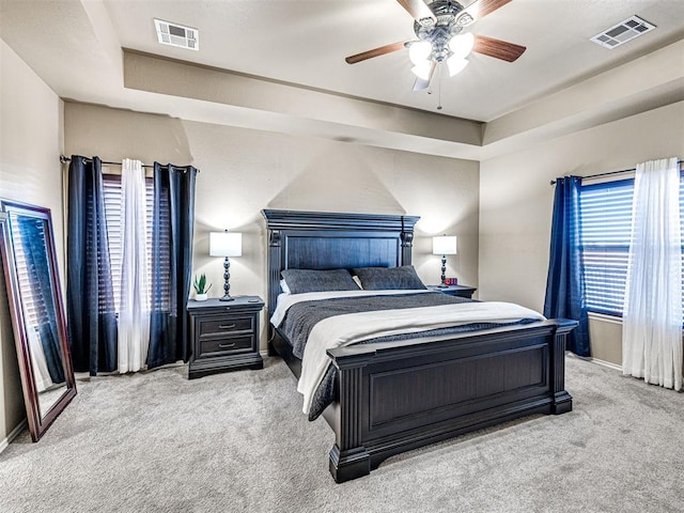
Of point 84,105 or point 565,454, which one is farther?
point 84,105

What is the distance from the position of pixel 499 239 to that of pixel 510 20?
309 cm

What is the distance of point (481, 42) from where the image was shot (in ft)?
7.07

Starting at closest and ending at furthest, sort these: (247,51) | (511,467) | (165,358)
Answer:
(511,467)
(247,51)
(165,358)

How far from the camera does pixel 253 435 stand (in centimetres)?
231

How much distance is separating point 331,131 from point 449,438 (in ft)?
10.9

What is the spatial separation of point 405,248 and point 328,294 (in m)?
1.59

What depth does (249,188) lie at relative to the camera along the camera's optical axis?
13.0 ft

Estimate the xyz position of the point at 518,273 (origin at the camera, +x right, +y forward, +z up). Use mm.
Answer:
(2425, 4719, -227)

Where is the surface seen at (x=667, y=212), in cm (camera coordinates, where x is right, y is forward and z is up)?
(293, 310, 40)

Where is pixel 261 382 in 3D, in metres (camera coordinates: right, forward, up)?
(-0.75, 3.21, -1.17)

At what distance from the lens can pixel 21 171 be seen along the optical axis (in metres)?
2.51

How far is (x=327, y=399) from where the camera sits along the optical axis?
2.01m

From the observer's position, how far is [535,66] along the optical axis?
3.13 meters

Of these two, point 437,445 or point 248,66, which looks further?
point 248,66

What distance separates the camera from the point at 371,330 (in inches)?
83.5

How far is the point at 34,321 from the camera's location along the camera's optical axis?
247 cm

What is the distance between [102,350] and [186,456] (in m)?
1.83

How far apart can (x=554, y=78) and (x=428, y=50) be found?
1.93m

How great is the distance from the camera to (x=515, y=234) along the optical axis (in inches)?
188

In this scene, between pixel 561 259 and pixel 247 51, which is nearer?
pixel 247 51

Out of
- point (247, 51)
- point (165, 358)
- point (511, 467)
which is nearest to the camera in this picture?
point (511, 467)

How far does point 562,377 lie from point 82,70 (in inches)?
173
